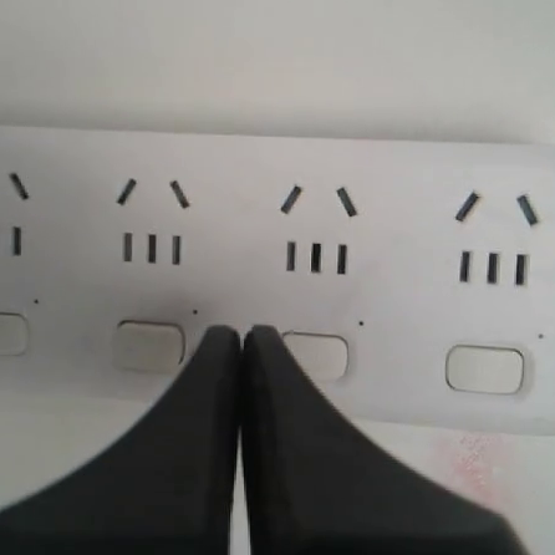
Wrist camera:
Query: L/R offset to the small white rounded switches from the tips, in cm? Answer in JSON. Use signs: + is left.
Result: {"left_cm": 2.3}
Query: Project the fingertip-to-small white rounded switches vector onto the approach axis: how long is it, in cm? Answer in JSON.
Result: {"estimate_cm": 4.1}
